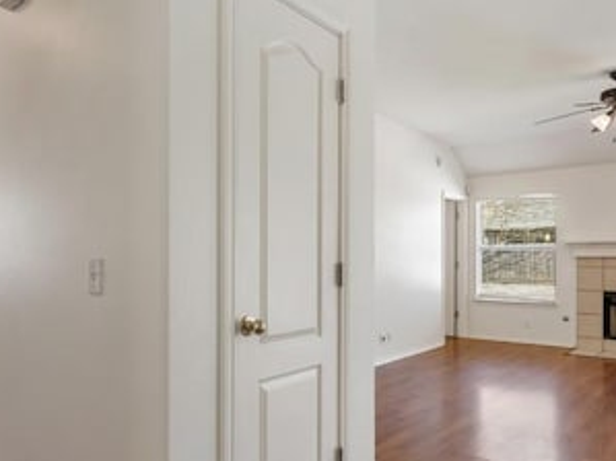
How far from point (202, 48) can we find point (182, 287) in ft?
2.38

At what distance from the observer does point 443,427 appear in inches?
154

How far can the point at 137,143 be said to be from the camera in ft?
5.40

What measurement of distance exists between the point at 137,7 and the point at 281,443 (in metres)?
1.53

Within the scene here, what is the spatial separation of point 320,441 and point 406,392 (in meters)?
2.95

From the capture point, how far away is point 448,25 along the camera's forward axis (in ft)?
13.3

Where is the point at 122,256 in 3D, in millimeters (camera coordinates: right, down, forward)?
(-579, 83, 1668)

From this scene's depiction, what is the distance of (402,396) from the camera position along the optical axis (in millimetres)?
4763

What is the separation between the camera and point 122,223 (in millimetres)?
1675

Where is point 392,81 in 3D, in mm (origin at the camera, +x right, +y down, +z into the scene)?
(775, -1395, 5344)

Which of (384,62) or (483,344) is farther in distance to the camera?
(483,344)

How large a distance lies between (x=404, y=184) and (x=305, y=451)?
5.14m

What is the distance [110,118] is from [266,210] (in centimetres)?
60

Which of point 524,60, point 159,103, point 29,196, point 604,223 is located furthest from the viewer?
point 604,223

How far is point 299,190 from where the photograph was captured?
2.09m

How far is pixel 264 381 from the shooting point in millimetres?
1885

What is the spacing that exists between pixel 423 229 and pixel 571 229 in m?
2.07

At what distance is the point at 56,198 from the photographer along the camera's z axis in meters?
1.93

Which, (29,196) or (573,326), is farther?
(573,326)

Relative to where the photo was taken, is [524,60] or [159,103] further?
[524,60]

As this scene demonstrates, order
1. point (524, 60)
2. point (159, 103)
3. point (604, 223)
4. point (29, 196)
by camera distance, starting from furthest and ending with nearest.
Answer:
point (604, 223)
point (524, 60)
point (29, 196)
point (159, 103)

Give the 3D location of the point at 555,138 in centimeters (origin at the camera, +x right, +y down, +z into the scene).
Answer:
(313, -115, 734)

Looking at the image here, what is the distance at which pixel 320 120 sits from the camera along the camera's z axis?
2210 millimetres
